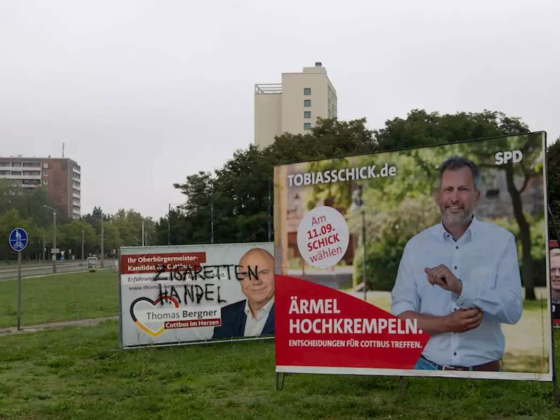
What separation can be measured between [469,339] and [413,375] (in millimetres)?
840

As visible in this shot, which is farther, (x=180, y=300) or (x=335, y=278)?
(x=180, y=300)

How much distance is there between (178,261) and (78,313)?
10814 mm

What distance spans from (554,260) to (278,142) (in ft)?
123

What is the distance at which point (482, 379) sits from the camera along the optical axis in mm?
7428

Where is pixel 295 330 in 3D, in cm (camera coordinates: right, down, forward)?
(21, 160, 853)

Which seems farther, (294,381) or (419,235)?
(294,381)

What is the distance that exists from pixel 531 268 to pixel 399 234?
1.62 metres

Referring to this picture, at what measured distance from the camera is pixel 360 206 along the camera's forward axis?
8232mm

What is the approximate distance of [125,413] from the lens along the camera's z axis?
7.88 metres

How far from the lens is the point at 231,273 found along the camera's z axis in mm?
13566

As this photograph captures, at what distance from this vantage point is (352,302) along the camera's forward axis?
26.7 feet

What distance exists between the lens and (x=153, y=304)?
13.1m

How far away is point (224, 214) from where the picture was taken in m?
50.2

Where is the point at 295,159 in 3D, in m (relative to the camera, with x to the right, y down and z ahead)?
(1.15, -3.79, 48.46)

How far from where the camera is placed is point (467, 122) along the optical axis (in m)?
43.7

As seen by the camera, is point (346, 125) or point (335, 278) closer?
point (335, 278)

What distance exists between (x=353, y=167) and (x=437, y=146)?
116 cm

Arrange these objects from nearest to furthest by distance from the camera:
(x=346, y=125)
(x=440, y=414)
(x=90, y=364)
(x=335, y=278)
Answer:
(x=440, y=414), (x=335, y=278), (x=90, y=364), (x=346, y=125)

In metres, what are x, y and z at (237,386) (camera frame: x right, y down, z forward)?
(-0.60, 2.53, 9.22)

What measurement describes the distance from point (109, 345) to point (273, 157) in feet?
117

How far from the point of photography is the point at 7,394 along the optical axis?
928 centimetres

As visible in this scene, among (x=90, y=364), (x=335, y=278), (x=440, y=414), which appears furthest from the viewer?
(x=90, y=364)
